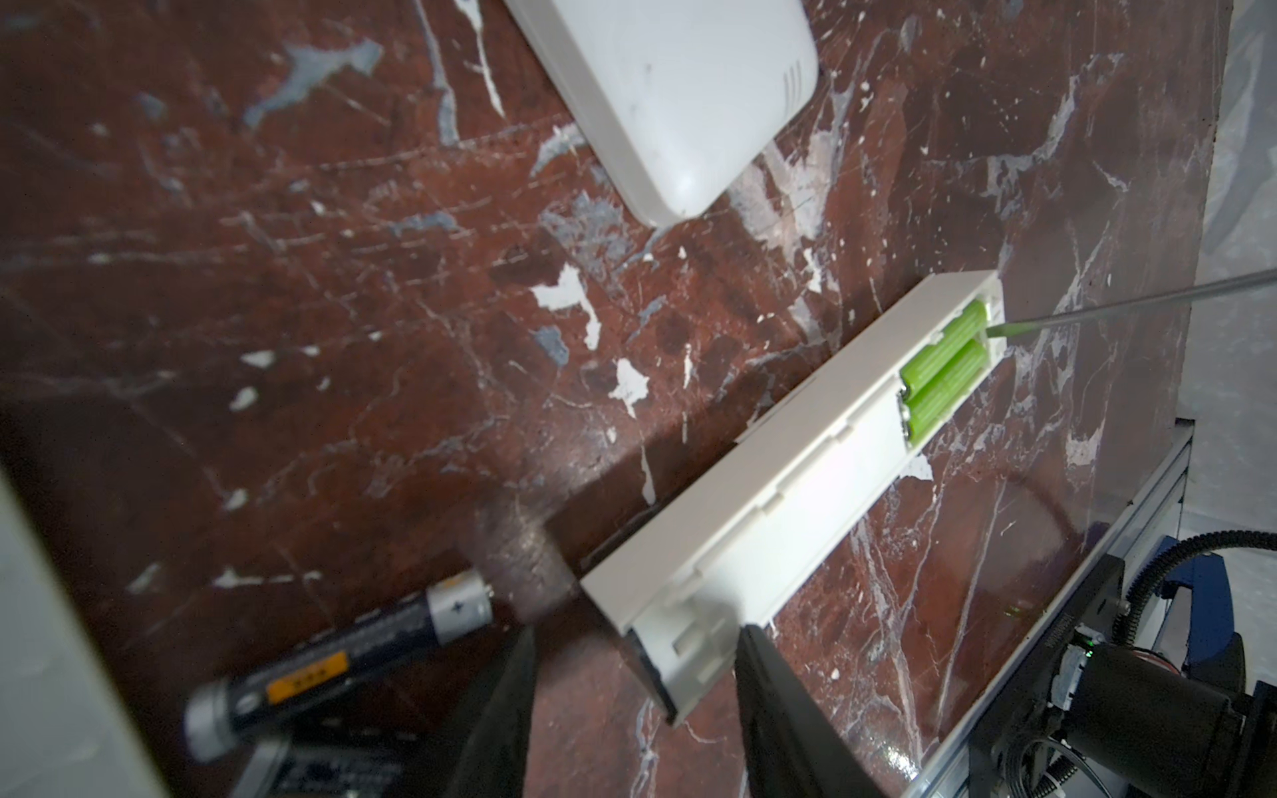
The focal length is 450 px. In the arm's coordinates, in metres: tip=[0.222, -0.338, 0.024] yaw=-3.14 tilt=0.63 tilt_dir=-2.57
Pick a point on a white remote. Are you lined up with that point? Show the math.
White remote: at (760, 497)
Going straight down, the gripper lands at: (632, 656)
Offset right in the image ≈ 0.027 m
Offset up in the image ≈ 0.029 m
Image right, in the arm's axes = (cos(yaw), sin(yaw)) = (cos(-3.14), sin(-3.14)) = (-1.000, -0.002)
Image up, in the arm's axes = (-sin(yaw), cos(yaw)) = (0.002, -1.000)
Move = offset right × image right + offset up × image up = 0.027 × (-1.000, -0.002) + 0.029 × (0.002, -1.000) = (-0.027, -0.029) m
New position = tip + move = (0.222, -0.338) + (-0.027, -0.029) = (0.195, -0.367) m
Distance to move = √((-0.027)² + (-0.029)²) = 0.040 m
Lined up (within 0.02 m)? 0.040 ≥ 0.02, so no
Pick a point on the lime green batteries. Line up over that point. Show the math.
Lime green batteries: at (943, 373)
Going straight down, the gripper lands at: (632, 656)
Offset right in the image ≈ 0.099 m
Offset up in the image ≈ 0.051 m
Image right, in the arm's axes = (cos(yaw), sin(yaw)) = (cos(-3.14), sin(-3.14)) = (-1.000, -0.002)
Image up, in the arm's axes = (-sin(yaw), cos(yaw)) = (0.002, -1.000)
Move = offset right × image right + offset up × image up = 0.099 × (-1.000, -0.002) + 0.051 × (0.002, -1.000) = (-0.099, -0.051) m
New position = tip + move = (0.222, -0.338) + (-0.099, -0.051) = (0.123, -0.389) m
Distance to move = √((-0.099)² + (-0.051)²) = 0.111 m
Already lined up (within 0.02 m)? 0.111 ≥ 0.02, so no
